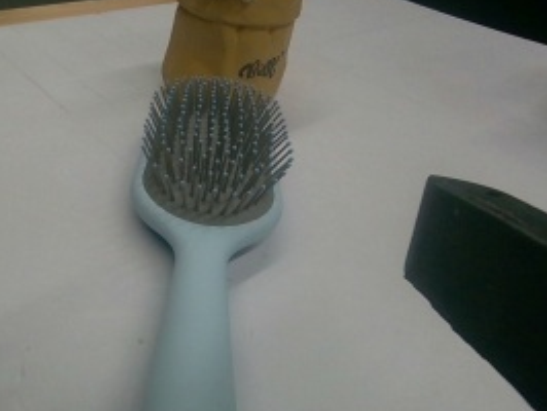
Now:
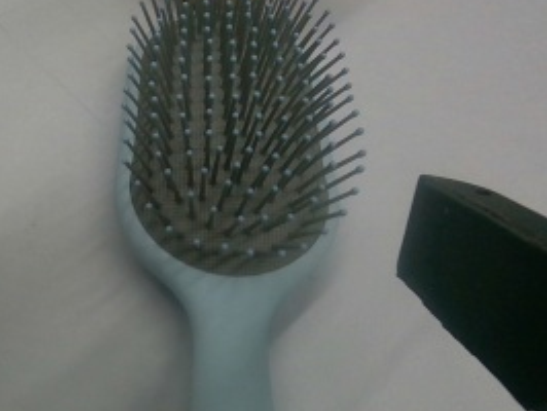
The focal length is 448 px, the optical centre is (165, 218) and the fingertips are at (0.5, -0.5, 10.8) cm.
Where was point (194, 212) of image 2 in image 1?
[182, 187]
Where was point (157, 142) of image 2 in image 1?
[163, 155]
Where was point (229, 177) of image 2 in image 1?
[209, 169]
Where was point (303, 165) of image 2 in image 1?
[257, 168]
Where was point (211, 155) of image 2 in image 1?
[198, 160]
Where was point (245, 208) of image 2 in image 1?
[218, 185]
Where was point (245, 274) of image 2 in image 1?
[214, 224]
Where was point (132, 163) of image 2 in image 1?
[146, 164]
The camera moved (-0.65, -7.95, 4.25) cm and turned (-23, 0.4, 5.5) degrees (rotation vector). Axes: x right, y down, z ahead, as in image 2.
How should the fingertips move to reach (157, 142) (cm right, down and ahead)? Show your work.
Same point in image 1: (163, 155)
Lens distortion: small
With the camera's turn undone = (163, 155) rotated by (23, -0.4, -5.5) degrees = (143, -50)
Shift in y = -50 - 142 = -192 px
Pixels from centre = -50 - 218 = -268 px
Depth = (focal length * move down - pixels from centre * move ahead) / shift = (448 * (-7.95) - (-268) * 4.25) / (-192) = (-3561.6 - (-1139)) / (-192) = -2422.6 / (-192) = 12.6 cm
Right of the camera = (x - centre x) * depth / focal length = (157 - 165) * 12.6 / 448 = -0.2 cm
Down from the camera = (y - centre y) * depth / focal length = (142 - 218) * 12.6 / 448 = -2.1 cm
From the fingertips = (right, down, depth) - fingertips = (-0.2, -2.1, 12.6) - (0.5, -0.5, 10.8) = (-0.7, -1.6, 1.8) cm
Between the fingers? no
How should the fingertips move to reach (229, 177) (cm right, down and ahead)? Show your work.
Same point in image 1: (209, 169)
Lens distortion: small
With the camera's turn undone = (209, 169) rotated by (23, -0.4, -5.5) degrees = (197, -37)
Shift in y = -37 - 177 = -214 px
Pixels from centre = -37 - 218 = -255 px
Depth = (focal length * move down - pixels from centre * move ahead) / shift = (448 * (-7.95) - (-255) * 4.25) / (-214) = (-3561.6 - (-1083.75)) / (-214) = -2477.85 / (-214) = 11.6 cm
Right of the camera = (x - centre x) * depth / focal length = (229 - 165) * 11.6 / 448 = 1.7 cm
Down from the camera = (y - centre y) * depth / focal length = (177 - 218) * 11.6 / 448 = -1.1 cm
From the fingertips = (right, down, depth) - fingertips = (1.7, -1.1, 11.6) - (0.5, -0.5, 10.8) = (1.2, -0.6, 0.8) cm
Between the fingers? maybe
